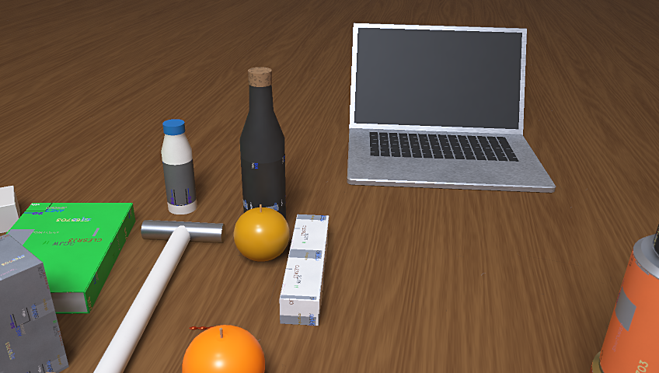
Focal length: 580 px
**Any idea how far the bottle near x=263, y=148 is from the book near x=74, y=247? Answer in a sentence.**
The bottle near x=263, y=148 and the book near x=74, y=247 sit about 10 inches from each other.

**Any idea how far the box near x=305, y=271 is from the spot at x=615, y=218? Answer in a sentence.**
The box near x=305, y=271 and the spot at x=615, y=218 sit about 20 inches from each other.

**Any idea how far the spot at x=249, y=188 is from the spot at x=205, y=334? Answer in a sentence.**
The spot at x=249, y=188 and the spot at x=205, y=334 sit about 11 inches from each other.

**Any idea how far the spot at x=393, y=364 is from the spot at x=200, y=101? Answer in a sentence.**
The spot at x=393, y=364 and the spot at x=200, y=101 sit about 35 inches from each other.

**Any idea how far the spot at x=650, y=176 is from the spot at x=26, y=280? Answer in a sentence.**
The spot at x=650, y=176 and the spot at x=26, y=280 sit about 38 inches from each other.

